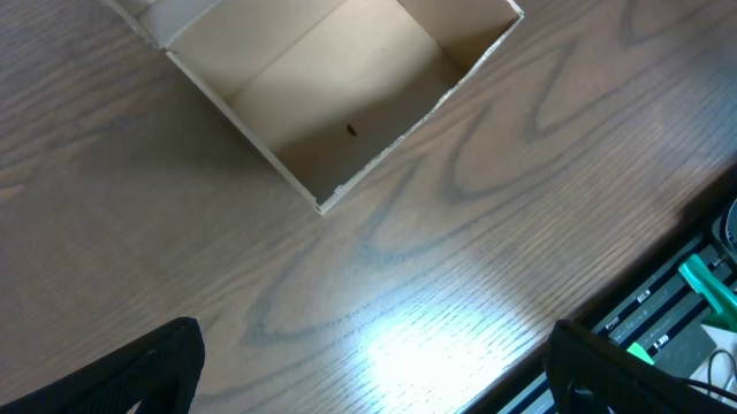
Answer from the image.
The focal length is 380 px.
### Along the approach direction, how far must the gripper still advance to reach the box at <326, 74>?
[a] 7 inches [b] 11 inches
b

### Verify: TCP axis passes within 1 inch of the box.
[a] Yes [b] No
b

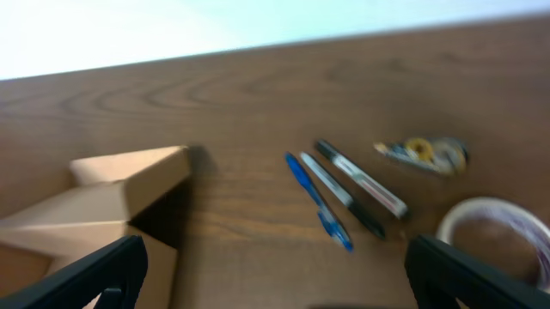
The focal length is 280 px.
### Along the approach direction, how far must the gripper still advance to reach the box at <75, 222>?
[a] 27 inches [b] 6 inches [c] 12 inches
b

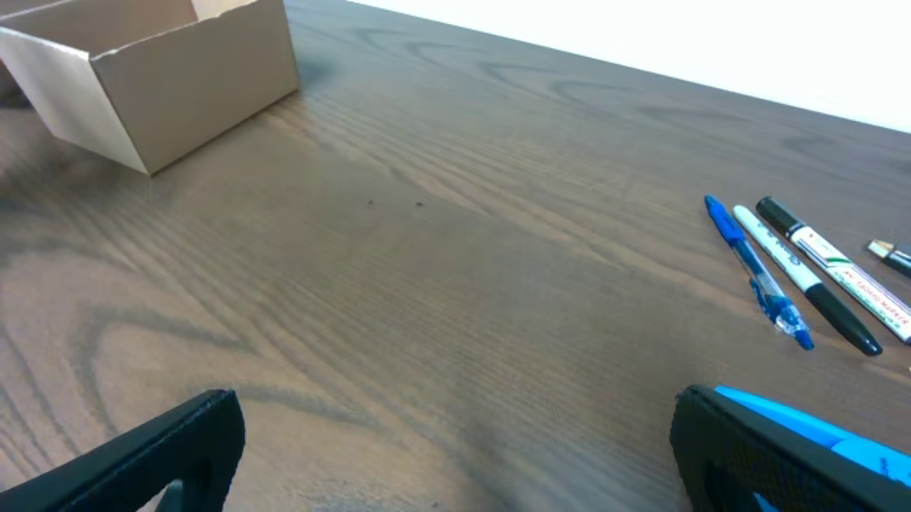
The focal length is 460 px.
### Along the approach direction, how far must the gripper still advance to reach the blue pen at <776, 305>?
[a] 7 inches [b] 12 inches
a

